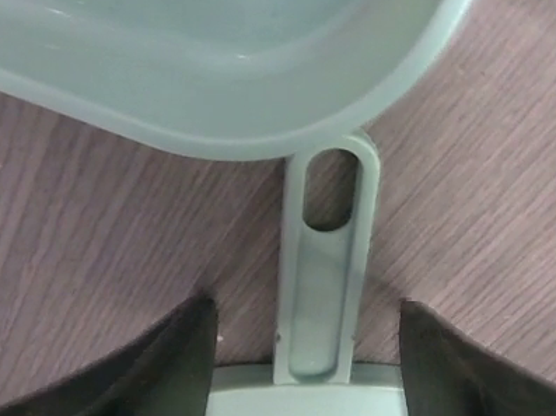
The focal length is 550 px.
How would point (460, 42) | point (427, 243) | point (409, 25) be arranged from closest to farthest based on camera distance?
point (409, 25) < point (460, 42) < point (427, 243)

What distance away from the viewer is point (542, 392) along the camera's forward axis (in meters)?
0.079

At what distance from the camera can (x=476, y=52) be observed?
0.374 ft

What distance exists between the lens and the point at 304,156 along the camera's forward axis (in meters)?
0.124

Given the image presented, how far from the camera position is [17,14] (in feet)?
0.353

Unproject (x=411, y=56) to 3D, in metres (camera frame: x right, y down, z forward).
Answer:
(0.019, -0.022, 0.080)

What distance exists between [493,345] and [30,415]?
135mm

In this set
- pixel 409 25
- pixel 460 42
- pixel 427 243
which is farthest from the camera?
pixel 427 243

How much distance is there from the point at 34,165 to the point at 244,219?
0.048 metres

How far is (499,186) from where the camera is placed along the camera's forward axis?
13.1 centimetres

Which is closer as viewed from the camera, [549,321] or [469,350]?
[469,350]

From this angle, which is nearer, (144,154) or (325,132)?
(325,132)

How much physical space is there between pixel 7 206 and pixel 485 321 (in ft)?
0.427

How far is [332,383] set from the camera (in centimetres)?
16.5

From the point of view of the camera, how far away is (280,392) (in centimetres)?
16.5

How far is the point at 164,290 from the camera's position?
0.482 ft

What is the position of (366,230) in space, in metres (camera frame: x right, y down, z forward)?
(0.022, 0.006, 0.137)

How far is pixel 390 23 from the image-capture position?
0.087 m

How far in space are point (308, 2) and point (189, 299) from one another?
7.8 centimetres

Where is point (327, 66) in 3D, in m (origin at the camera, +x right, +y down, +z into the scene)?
(0.009, -0.026, 0.102)

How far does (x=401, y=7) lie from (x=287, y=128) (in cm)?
2.6

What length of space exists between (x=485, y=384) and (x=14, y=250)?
11.3cm

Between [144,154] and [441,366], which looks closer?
[441,366]
